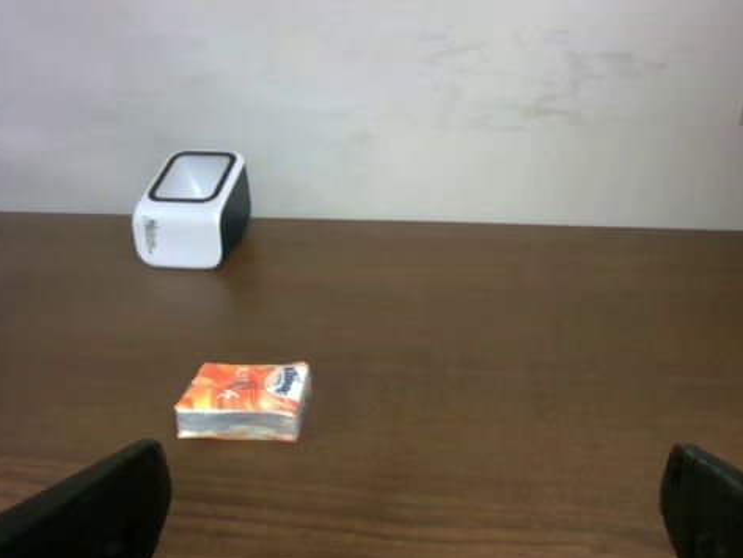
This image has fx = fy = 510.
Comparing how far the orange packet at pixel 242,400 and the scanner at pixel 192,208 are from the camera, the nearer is the orange packet.
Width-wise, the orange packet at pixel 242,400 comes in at 47mm.
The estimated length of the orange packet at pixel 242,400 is 79mm.
